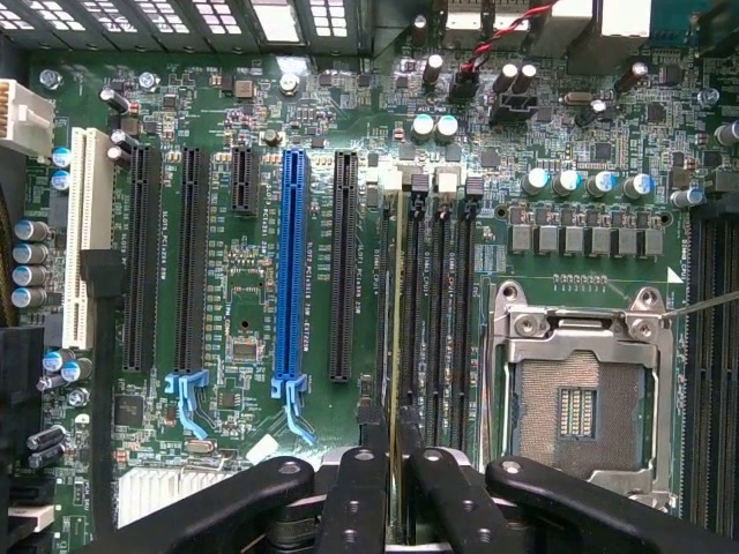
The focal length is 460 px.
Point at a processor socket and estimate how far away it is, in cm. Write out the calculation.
Pixel: (586, 413)
Opposite edges: (484, 388), (671, 398)
Span in the image = sqrt((671 - 484)^2 + (398 - 388)^2) = 187 px
True span: about 7.5 cm
Distance = focal length * true span / span in the image = 460 * 7.5 / 187 = 18.4 cm
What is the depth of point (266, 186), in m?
0.187
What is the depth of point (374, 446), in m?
0.117
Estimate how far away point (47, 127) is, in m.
0.182
